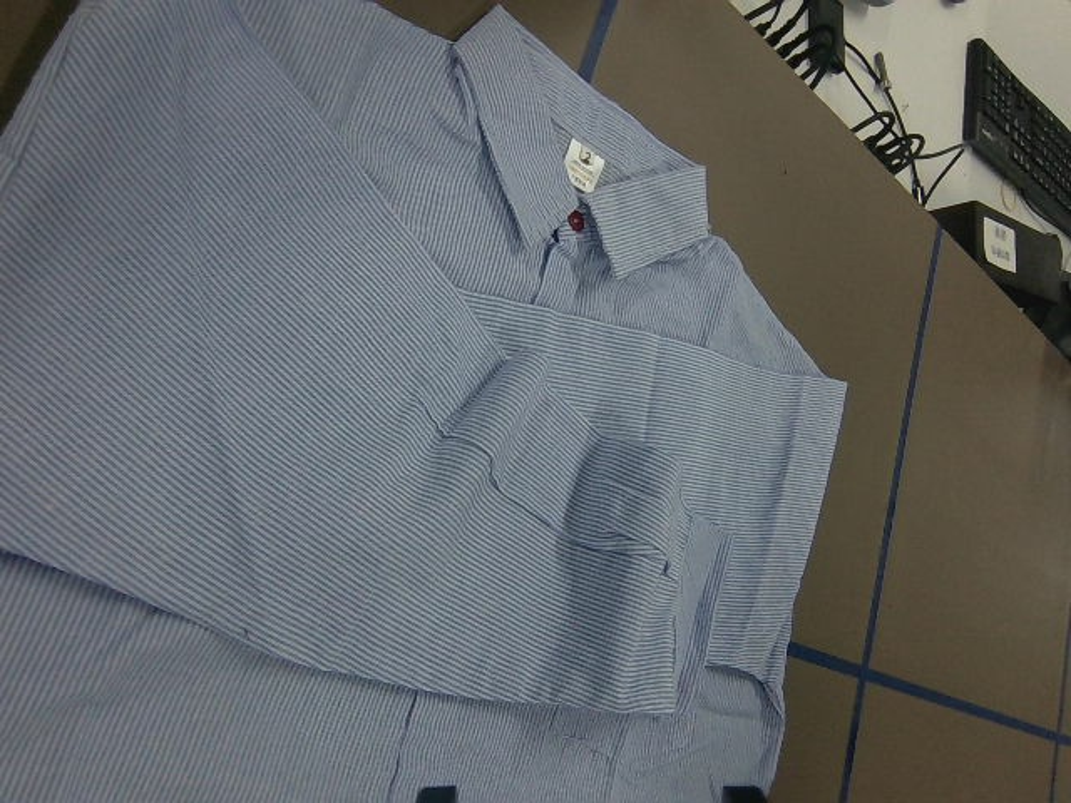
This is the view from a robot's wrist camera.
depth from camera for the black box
I'd estimate 91.4 cm.
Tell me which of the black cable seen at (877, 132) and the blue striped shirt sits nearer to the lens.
The blue striped shirt, I think.
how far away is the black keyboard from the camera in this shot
It's roughly 101.8 cm from the lens.
